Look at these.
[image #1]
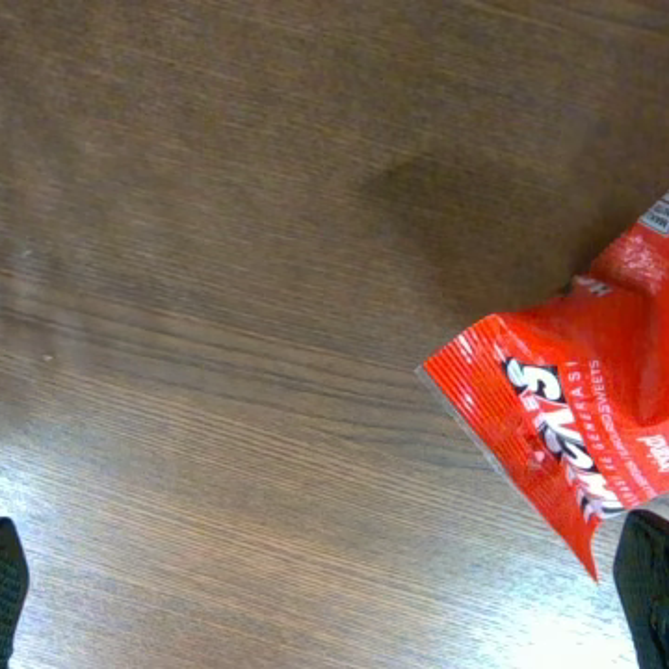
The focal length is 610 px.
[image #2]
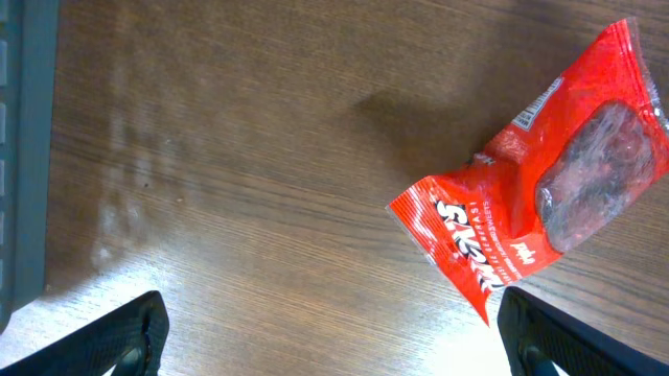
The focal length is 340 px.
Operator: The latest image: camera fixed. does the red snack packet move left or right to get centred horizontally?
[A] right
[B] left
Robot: B
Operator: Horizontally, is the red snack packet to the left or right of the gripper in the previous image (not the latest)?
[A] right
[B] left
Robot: A
